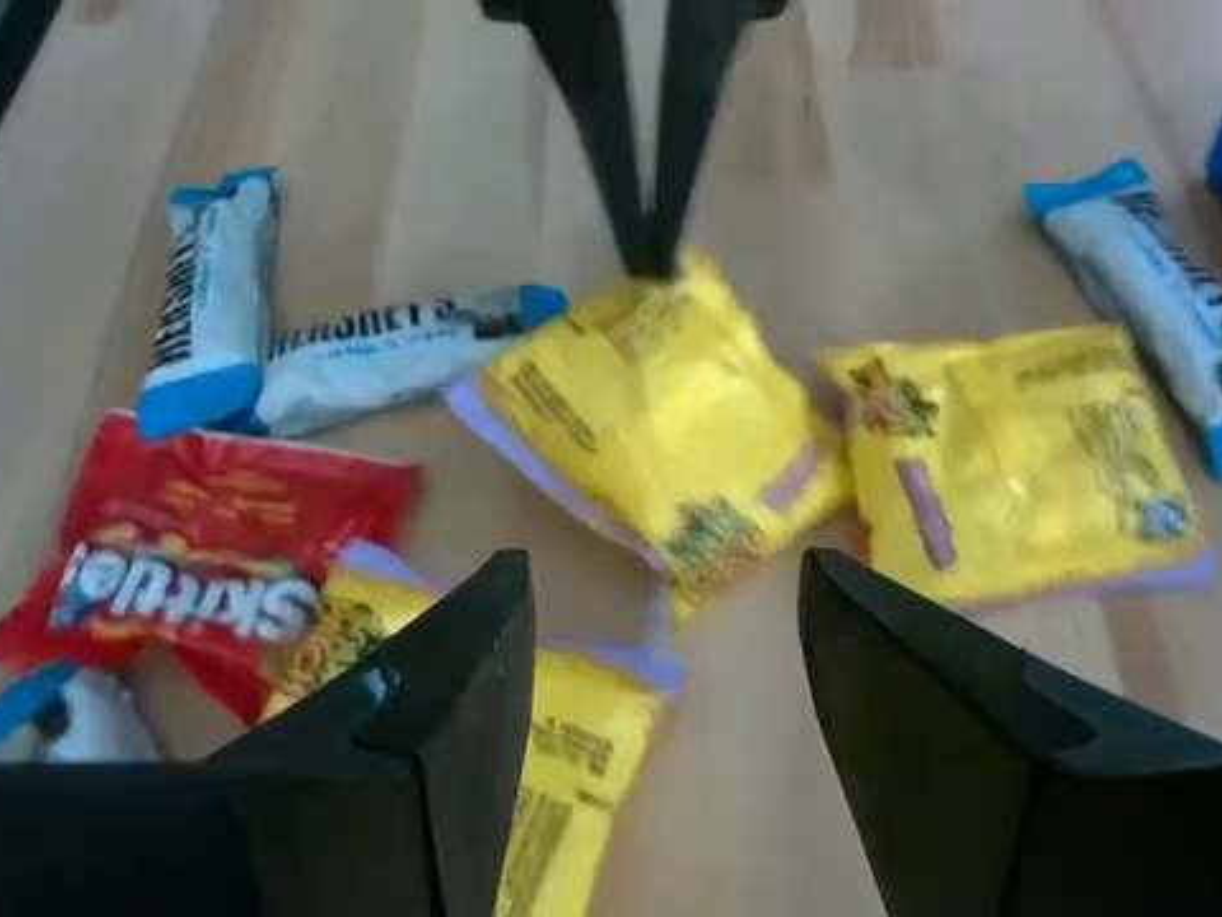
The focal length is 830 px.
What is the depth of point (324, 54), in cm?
28.6
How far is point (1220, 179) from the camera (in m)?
0.229
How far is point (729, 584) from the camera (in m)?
0.187
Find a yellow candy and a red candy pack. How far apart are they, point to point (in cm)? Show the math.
Yellow candy: at (1024, 495), depth ≈ 17.5 cm
Red candy pack: at (210, 523), depth ≈ 19.0 cm
Gap in the image plane ≈ 17.9 cm
Depth gap = 19.0 − 17.5 = 1.5 cm
Distance = √(gap in the image plane² + depth gap²) = √(17.9² + 1.5²) = 18.0 cm
